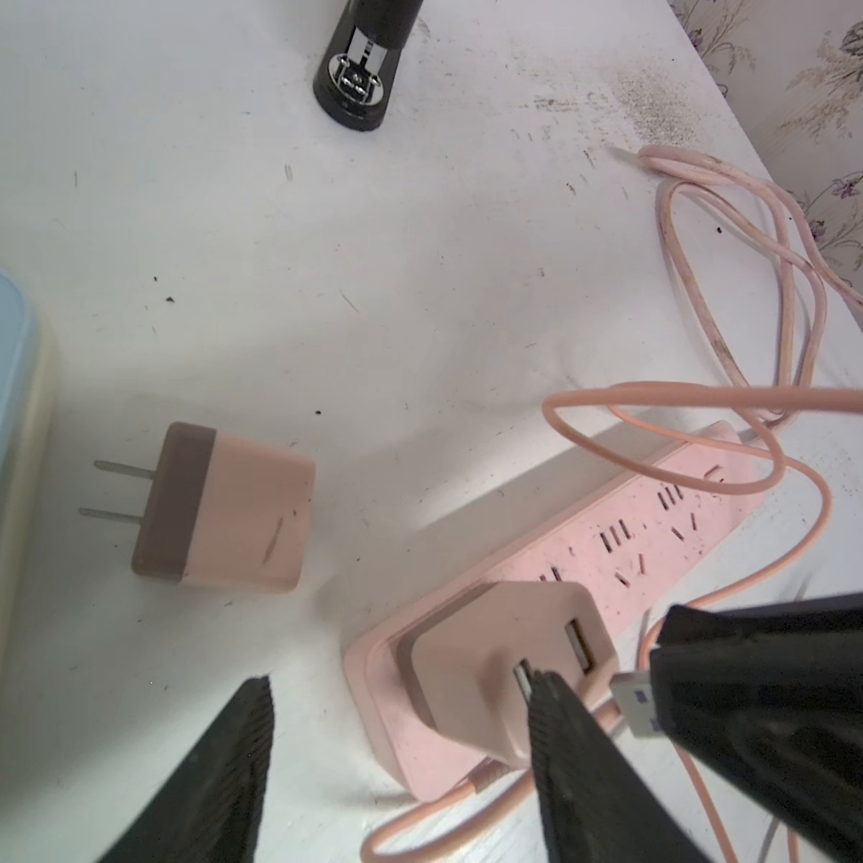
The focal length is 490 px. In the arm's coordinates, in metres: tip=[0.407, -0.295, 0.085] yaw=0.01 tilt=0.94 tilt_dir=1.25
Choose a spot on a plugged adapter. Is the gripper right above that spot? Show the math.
Plugged adapter: at (477, 674)
Where the gripper would land: (313, 678)
Offset right in the picture ≈ 0.020 m
Offset up in the picture ≈ 0.004 m
Picture right, in the arm's axes = (cos(yaw), sin(yaw)) = (cos(0.01), sin(0.01)) = (1.000, 0.010)
Picture up, in the arm's axes = (-sin(yaw), cos(yaw)) = (-0.010, 1.000)
Move = offset right × picture right + offset up × picture up = 0.020 × (1.000, 0.010) + 0.004 × (-0.010, 1.000) = (0.020, 0.004) m
Goal = tip + move = (0.407, -0.295) + (0.020, 0.004) = (0.427, -0.291) m
Distance to move = √(0.020² + 0.004²) = 0.02040 m
Lined up (within 0.02 m)? 0.02040 ≥ 0.02, so no
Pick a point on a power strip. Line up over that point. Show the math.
Power strip: at (582, 552)
Where the gripper would land: (313, 678)
Offset right in the picture ≈ 0.094 m
Offset up in the picture ≈ 0.039 m
Picture right, in the arm's axes = (cos(yaw), sin(yaw)) = (cos(0.01), sin(0.01)) = (1.000, 0.010)
Picture up, in the arm's axes = (-sin(yaw), cos(yaw)) = (-0.010, 1.000)
Move = offset right × picture right + offset up × picture up = 0.094 × (1.000, 0.010) + 0.039 × (-0.010, 1.000) = (0.094, 0.040) m
Goal = tip + move = (0.407, -0.295) + (0.094, 0.040) = (0.501, -0.255) m
Distance to move = √(0.094² + 0.040²) = 0.102 m
Lined up to begin with (within 0.02 m)? 0.102 ≥ 0.02, so no
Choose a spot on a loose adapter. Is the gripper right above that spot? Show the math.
Loose adapter: at (232, 516)
Where the gripper would land: (313, 678)
Offset right in the picture ≈ -0.034 m
Offset up in the picture ≈ 0.040 m
Picture right, in the arm's axes = (cos(yaw), sin(yaw)) = (cos(0.01), sin(0.01)) = (1.000, 0.010)
Picture up, in the arm's axes = (-sin(yaw), cos(yaw)) = (-0.010, 1.000)
Move = offset right × picture right + offset up × picture up = -0.034 × (1.000, 0.010) + 0.040 × (-0.010, 1.000) = (-0.034, 0.040) m
Goal = tip + move = (0.407, -0.295) + (-0.034, 0.040) = (0.373, -0.255) m
Distance to move = √((-0.034)² + 0.040²) = 0.052 m
Lined up (within 0.02 m)? 0.052 ≥ 0.02, so no
